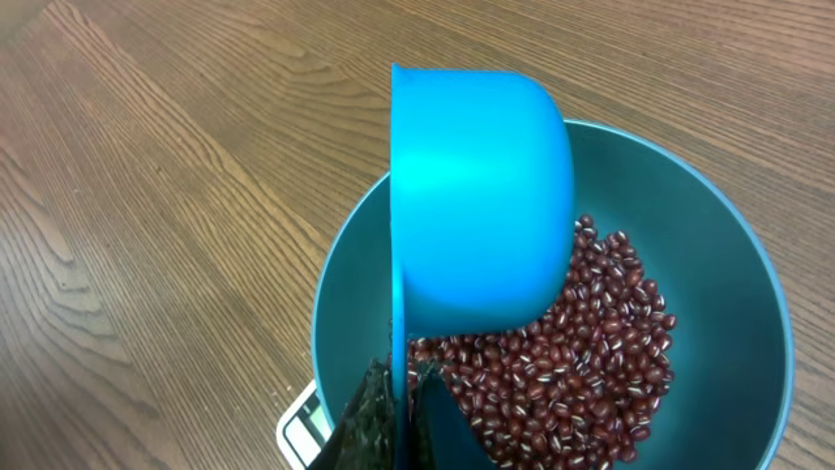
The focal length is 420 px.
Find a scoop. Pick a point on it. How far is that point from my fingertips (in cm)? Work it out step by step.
Where the fingertips would meet: at (413, 388), depth ≈ 9.5 cm
Scoop: at (483, 171), depth ≈ 9.9 cm
Forward = object depth − fingertip depth = 9.9 − 9.5 = 0.4 cm
Right of the fingertips ≈ 1.6 cm
Down from the fingertips ≈ -4.9 cm
Total distance = √(forward² + right² + down²) = √(0.4² + 1.6² + (-4.9)²) = 5.2 cm
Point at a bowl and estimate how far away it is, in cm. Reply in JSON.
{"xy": [647, 196], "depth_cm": 18.1}
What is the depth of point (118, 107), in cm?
45.9
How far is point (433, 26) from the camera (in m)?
0.382
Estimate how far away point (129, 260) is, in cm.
35.9
